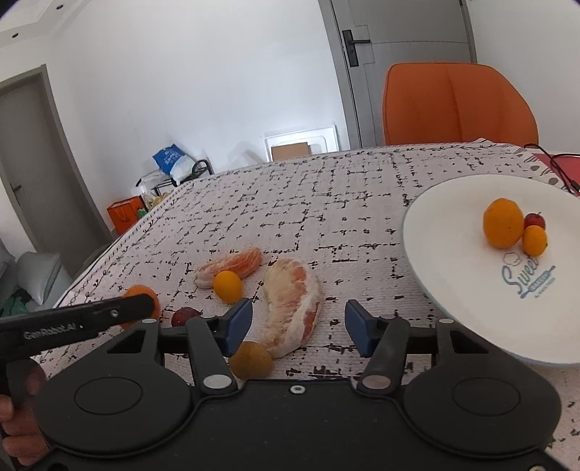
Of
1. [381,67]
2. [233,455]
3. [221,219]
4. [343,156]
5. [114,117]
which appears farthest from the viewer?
[114,117]

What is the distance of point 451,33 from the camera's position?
1034 millimetres

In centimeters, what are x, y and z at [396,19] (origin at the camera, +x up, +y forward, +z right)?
(124.8, 107.5, 55.6)

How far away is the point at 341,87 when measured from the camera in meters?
1.40

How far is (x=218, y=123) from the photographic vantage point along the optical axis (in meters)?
1.68

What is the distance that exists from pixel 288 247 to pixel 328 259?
0.04m

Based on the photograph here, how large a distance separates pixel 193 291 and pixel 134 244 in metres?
0.19

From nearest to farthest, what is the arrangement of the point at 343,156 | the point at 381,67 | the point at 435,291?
the point at 435,291, the point at 343,156, the point at 381,67

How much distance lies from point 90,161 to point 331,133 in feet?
7.41

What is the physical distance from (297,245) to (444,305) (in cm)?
15.9

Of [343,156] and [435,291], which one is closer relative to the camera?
[435,291]

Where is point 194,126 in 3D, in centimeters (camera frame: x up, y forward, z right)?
(80.4, 170.8, -73.7)

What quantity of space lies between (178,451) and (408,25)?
1.76 m

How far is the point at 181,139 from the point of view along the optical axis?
5.847 feet

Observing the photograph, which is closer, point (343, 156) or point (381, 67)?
point (343, 156)

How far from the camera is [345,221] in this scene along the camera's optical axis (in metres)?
0.27

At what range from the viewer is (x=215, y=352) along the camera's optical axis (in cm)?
7.0

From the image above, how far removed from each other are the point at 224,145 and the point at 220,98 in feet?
1.11

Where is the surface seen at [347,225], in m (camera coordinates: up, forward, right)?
(0.013, 0.259, 0.048)

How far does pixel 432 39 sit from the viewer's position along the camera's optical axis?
1.09 m

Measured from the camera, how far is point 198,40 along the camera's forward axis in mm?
1327

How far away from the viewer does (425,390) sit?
5.0cm
